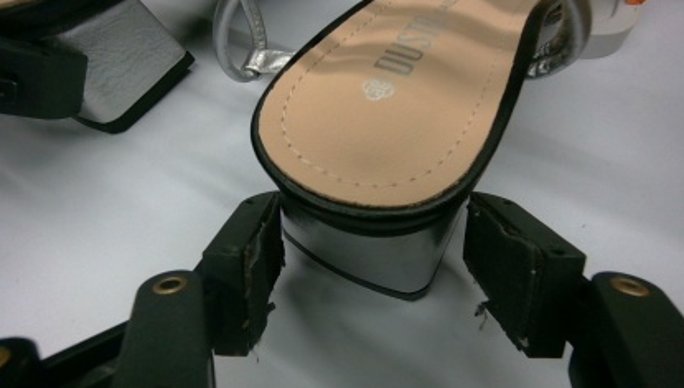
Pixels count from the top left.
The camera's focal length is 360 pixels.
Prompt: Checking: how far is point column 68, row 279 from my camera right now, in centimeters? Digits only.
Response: 11.3

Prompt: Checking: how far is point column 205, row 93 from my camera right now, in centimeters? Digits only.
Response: 15.6

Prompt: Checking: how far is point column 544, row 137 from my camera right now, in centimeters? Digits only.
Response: 13.6

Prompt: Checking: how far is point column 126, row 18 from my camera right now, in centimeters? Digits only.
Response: 12.7

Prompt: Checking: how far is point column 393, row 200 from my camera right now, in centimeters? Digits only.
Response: 6.2

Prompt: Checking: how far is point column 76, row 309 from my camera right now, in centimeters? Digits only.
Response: 10.8

